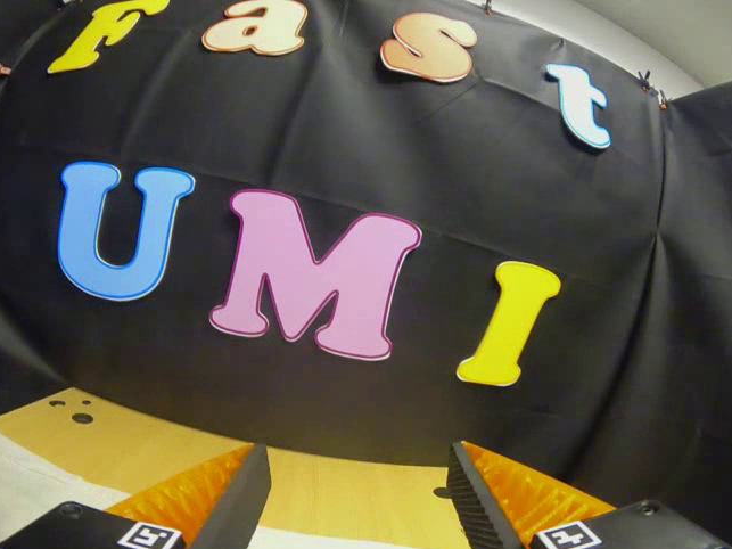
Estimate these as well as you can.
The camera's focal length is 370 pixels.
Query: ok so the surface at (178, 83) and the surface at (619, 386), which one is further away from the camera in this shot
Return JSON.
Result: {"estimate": "surface at (619, 386)"}
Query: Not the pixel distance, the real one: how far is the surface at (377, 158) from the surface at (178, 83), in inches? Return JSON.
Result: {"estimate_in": 18.8}
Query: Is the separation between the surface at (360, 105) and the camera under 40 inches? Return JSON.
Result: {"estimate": true}
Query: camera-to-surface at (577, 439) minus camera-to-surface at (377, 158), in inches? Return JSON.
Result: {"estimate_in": 7.4}
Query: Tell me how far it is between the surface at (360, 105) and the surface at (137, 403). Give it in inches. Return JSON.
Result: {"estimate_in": 35.9}
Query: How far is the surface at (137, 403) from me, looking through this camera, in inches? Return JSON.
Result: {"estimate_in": 28.0}
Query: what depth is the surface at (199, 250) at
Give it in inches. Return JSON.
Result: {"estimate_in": 25.9}
